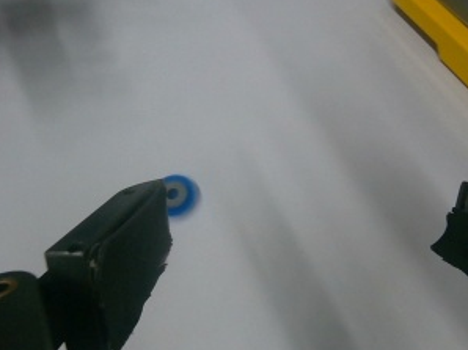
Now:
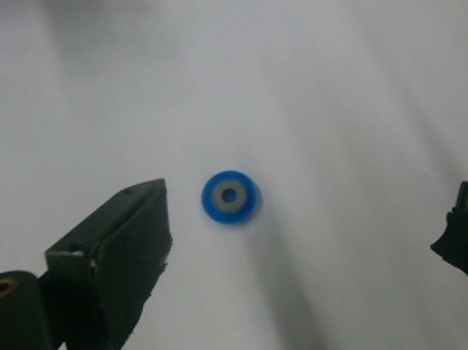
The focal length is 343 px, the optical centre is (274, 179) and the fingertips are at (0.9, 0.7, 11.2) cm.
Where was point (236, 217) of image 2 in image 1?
[177, 210]
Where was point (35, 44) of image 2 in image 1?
[8, 94]
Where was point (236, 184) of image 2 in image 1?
[179, 185]
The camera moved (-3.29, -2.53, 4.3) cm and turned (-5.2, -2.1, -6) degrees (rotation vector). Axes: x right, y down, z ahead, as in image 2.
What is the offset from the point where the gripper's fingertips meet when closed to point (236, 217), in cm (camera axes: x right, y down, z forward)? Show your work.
Same point in image 1: (177, 210)
Lens distortion: small
With the camera's turn undone = (177, 210) rotated by (5.2, 2.1, 6) degrees = (190, 169)
Parallax in y = 169 − 217 = -48 px
Pixels from centre = 169 − 179 = -10 px
Depth = (focal length × move down − pixels from centre × move ahead) / parallax = (343 × (-2.53) − (-10) × 4.3) / (-48) = (-867.79 − (-43)) / (-48) = -824.79 / (-48) = 17.2 cm
Right of the camera = (x − centre x) × depth / focal length = (236 − 274) × 17.2 / 343 = -1.9 cm
Down from the camera = (y − centre y) × depth / focal length = (217 − 179) × 17.2 / 343 = 1.9 cm
Offset = (right, down, depth) − fingertips = (-1.9, 1.9, 17.2) − (0.9, 0.7, 11.2) = (-2.8, 1.2, 6.0) cm
If I closed now, would that point be between the fingertips? no
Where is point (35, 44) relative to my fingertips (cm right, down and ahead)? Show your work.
Same point in image 1: (8, 94)
Lens distortion: small, but there's too little parallax to triangulate reliably
Depth by eye ≈ 22.4 cm
Right of the camera ≈ -15.8 cm
Down from the camera ≈ -9.0 cm
Offset = (right, down, depth) − fingertips = (-15.8, -9.0, 22.4) − (0.9, 0.7, 11.2) = (-16.7, -9.7, 11.2) cm
If I closed now, would that point be between the fingertips? no
